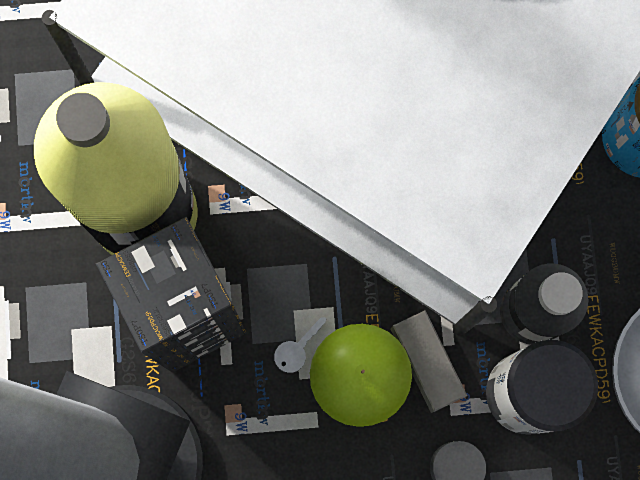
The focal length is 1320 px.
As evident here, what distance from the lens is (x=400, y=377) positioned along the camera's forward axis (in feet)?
3.31

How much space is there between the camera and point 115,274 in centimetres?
87.7

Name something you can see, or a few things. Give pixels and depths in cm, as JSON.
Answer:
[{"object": "key", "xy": [295, 350], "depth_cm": 107.2}, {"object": "block", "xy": [429, 361], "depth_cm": 104.4}]

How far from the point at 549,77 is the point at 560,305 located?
16.5cm

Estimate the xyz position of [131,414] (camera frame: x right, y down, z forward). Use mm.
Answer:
(-124, 114, 867)

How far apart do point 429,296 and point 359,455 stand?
140 mm

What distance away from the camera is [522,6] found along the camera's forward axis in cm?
94.4

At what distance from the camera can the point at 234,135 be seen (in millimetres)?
927

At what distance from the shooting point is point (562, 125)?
93.0 cm

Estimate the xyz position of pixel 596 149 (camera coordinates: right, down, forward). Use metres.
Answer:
(0.231, -0.076, 1.106)

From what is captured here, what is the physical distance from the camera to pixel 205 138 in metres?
1.09

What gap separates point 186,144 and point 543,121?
314 millimetres

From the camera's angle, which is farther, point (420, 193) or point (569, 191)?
point (569, 191)

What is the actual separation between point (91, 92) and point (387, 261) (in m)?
0.33

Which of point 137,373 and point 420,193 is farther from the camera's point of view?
point 137,373

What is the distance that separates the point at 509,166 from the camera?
3.034 ft

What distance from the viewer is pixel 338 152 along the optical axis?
0.93 meters
